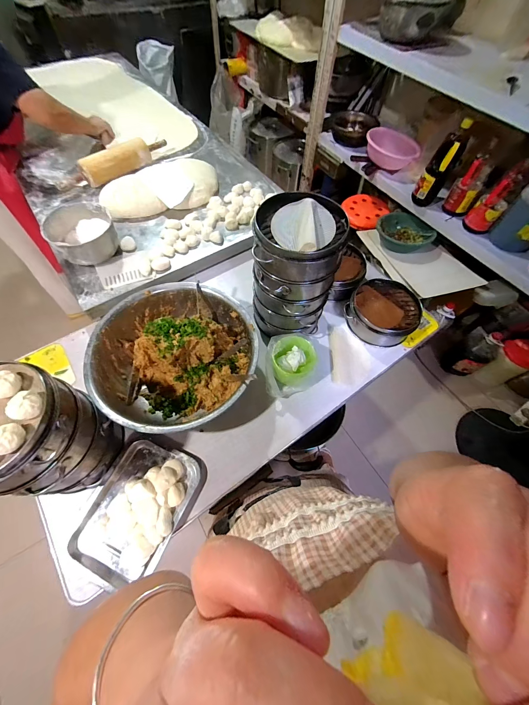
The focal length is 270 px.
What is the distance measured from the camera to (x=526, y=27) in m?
1.066

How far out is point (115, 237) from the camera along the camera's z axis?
77.5cm

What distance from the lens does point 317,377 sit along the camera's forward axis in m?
0.717

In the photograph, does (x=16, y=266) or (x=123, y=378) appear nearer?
(x=123, y=378)

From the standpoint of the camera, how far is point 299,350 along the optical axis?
659 millimetres

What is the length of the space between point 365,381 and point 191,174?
33.80 inches

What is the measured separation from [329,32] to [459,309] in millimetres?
1480

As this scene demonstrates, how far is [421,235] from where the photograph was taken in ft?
4.298

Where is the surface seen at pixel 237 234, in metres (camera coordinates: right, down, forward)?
(-0.088, -0.389, 0.884)

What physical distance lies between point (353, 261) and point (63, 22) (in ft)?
8.046

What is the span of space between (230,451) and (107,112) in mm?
1462

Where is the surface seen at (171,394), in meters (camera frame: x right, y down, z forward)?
(-0.230, 0.104, 0.659)

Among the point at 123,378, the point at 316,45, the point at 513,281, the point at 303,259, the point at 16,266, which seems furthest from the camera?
the point at 16,266

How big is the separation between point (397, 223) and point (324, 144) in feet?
2.236

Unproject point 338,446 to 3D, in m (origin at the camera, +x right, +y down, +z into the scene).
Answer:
(0.372, 0.474, 1.353)

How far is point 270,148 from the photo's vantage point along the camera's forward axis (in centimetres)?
208.9

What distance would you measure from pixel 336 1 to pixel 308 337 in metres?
1.533

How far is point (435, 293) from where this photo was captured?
1533 mm

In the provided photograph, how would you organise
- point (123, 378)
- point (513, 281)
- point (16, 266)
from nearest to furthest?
point (123, 378) → point (513, 281) → point (16, 266)

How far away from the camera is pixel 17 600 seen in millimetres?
1281

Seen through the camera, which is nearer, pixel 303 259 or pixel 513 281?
pixel 303 259

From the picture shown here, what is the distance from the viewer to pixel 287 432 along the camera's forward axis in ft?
2.098
